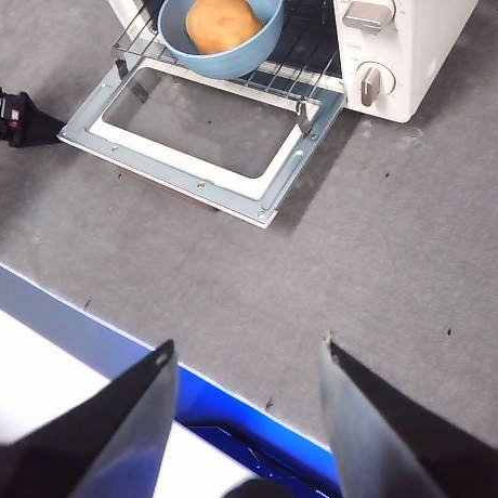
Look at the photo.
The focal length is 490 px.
For the fingertips to be even with the blue bowl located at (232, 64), the arm must advance 35.0 cm.
Projected onto the approach axis, the distance from the fingertips to the orange-brown oval potato comes to 36.3 cm.
The horizontal and vertical correction to target the blue bowl is 1.4 cm to the left and 7.6 cm up.
Aiming the end effector at the orange-brown oval potato requires, in the camera image, a move up.
To line the gripper up with the orange-brown oval potato, it needs to move 2.2 cm to the left.
The forward offset of the oven from the gripper's fingertips along the tool axis is 31.4 cm.
